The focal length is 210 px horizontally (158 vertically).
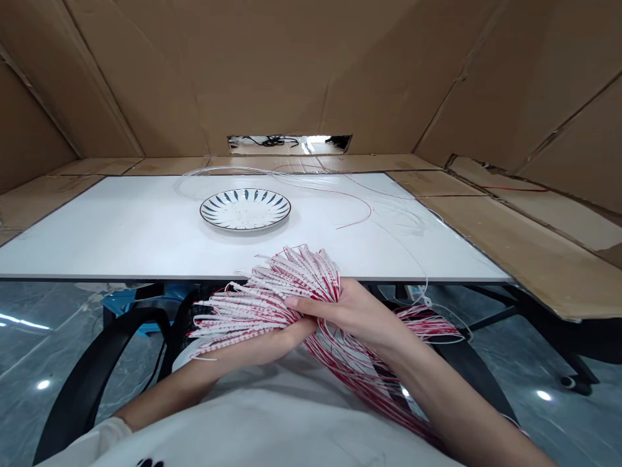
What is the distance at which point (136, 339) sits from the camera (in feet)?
2.481

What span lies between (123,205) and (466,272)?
663 millimetres

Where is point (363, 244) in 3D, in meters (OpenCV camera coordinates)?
(0.088, 0.025, 0.398)

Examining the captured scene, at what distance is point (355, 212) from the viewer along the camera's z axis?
479mm

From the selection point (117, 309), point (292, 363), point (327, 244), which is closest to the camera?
point (292, 363)

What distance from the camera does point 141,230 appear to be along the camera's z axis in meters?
0.344

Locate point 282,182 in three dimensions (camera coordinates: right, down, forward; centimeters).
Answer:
(-8.0, -18.4, 56.0)

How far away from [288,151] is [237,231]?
550mm

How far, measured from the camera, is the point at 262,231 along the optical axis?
1.269 ft

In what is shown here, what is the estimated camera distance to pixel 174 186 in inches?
18.91

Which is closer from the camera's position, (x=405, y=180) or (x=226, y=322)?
(x=226, y=322)

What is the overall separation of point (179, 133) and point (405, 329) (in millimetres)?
785

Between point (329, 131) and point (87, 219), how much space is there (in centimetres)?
73.5

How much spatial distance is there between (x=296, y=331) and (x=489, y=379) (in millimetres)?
331

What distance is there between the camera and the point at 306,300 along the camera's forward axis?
21.5 centimetres

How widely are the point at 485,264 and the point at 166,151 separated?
86.9 cm

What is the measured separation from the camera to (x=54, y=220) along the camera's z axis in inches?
12.84

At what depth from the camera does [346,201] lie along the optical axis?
1.688ft

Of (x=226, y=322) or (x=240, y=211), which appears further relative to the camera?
(x=240, y=211)

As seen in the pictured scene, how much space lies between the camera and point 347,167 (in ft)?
2.228

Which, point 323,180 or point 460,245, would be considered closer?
point 460,245

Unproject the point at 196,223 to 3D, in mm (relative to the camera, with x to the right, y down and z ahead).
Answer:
(-230, -26, 383)

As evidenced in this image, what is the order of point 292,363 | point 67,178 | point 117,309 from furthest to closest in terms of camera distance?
point 117,309 > point 67,178 > point 292,363
